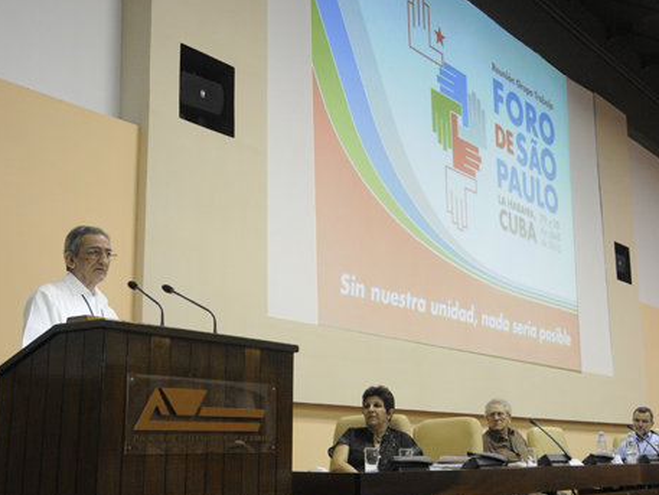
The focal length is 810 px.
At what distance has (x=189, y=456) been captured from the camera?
1.89 metres

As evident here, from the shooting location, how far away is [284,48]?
173 inches

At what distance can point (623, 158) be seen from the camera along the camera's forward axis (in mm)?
7988

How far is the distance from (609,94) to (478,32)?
2767mm

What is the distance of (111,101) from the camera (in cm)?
375

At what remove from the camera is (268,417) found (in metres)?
2.08

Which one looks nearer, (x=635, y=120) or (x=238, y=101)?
(x=238, y=101)

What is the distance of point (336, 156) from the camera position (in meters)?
4.58

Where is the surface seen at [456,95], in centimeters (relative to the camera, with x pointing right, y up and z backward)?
(89, 106, -559)

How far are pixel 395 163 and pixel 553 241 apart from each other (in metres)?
2.10

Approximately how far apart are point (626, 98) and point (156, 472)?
26.0 feet

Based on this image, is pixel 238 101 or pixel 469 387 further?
pixel 469 387

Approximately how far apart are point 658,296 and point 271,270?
19.7 ft

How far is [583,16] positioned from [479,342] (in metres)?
4.14

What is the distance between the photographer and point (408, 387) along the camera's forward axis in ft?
15.5

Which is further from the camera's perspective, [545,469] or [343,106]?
[343,106]

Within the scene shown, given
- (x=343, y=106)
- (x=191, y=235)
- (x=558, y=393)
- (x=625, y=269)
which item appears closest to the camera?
(x=191, y=235)

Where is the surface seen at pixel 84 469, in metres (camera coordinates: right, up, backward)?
(-0.52, -0.47, -1.73)

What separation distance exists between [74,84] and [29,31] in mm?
279

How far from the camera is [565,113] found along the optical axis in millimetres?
7006

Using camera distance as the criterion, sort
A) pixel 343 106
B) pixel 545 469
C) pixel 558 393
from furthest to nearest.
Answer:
pixel 558 393 → pixel 343 106 → pixel 545 469

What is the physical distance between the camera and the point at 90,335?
180 cm

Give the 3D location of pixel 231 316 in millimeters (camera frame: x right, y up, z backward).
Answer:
(-457, -323, -3778)
